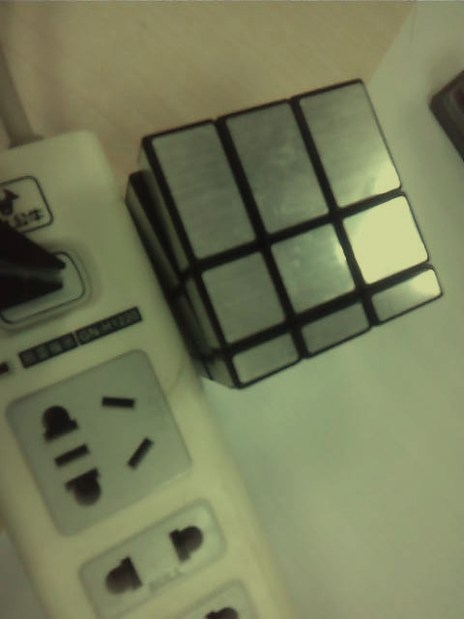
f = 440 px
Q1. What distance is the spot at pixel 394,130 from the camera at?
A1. 175 mm

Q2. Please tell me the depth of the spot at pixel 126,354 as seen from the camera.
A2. 108 mm

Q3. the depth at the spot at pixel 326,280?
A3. 100 mm

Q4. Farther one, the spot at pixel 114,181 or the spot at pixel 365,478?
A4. the spot at pixel 365,478

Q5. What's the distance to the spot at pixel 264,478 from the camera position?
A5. 153 mm

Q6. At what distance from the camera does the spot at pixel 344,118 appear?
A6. 104 mm

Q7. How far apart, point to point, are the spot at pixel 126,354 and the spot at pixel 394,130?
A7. 141 mm

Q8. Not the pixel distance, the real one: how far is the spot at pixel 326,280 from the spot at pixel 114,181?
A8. 59 mm

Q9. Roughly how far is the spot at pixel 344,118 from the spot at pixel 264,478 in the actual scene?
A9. 114 mm

